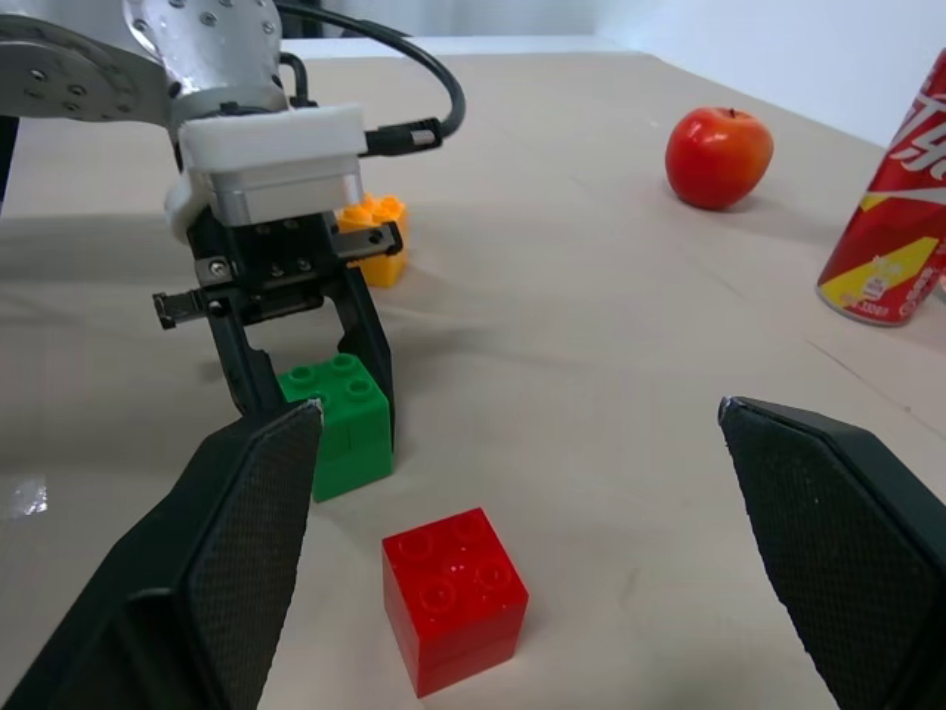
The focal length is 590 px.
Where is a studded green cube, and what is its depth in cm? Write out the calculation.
Location: (356, 457)
Edge pixels: (325, 363), (361, 486)
Size in the image = sqrt((361 - 325)**2 + (486 - 363)**2) = 128 px
True size ~ 4.7 cm
Depth = focal length * true size / size in the image = 590 * 4.7 / 128 = 21.7 cm
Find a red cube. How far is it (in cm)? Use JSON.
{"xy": [454, 592], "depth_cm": 14.8}
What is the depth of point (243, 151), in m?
0.16
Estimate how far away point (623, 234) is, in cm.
39.6
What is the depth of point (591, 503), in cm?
21.9
